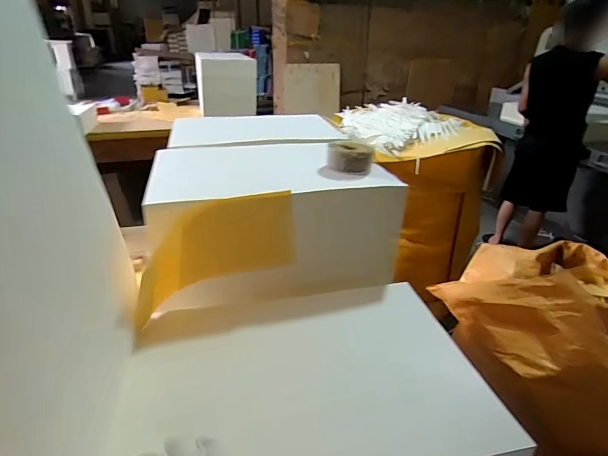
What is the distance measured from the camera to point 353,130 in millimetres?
2106

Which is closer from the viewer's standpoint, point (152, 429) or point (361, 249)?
point (152, 429)

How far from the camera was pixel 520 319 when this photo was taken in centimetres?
110.0

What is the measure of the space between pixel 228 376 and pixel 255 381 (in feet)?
0.124

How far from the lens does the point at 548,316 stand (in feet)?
3.430

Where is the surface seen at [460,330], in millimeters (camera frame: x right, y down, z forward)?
(533, 348, 1334)

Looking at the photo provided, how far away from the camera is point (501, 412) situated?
0.388 metres

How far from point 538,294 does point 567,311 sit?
97 mm

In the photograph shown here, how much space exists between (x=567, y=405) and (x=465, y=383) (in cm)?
85.3

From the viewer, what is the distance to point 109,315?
1.400ft

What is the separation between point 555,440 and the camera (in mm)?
1108

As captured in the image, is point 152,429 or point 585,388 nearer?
point 152,429

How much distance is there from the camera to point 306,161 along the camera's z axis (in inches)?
25.74

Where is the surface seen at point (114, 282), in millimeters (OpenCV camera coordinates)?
(-210, 61, 433)

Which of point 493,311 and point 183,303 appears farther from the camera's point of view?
point 493,311

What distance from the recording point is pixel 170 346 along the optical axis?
0.521 metres

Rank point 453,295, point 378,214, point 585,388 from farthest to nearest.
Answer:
point 453,295, point 585,388, point 378,214

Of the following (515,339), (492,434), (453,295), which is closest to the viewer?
(492,434)

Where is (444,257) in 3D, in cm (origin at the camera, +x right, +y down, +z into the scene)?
(69.5, 14.4, 194.2)

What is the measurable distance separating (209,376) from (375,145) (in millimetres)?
1557

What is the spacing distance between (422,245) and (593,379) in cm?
99.2

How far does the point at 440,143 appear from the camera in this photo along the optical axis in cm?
186.1

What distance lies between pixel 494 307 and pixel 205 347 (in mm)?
955
